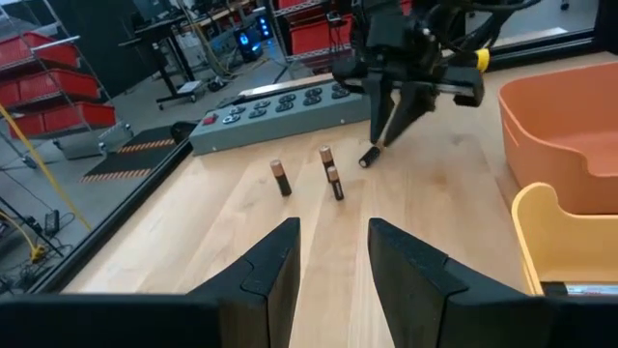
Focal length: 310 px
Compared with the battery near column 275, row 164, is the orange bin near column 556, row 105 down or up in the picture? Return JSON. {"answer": "up"}
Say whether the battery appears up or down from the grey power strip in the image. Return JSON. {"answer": "down"}
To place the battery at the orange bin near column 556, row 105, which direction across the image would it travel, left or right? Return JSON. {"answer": "right"}
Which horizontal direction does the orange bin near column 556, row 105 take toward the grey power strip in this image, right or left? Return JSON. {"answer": "left"}
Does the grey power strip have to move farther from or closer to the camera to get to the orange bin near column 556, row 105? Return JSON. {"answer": "closer"}
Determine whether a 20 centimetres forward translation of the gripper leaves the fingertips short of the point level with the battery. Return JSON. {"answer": true}
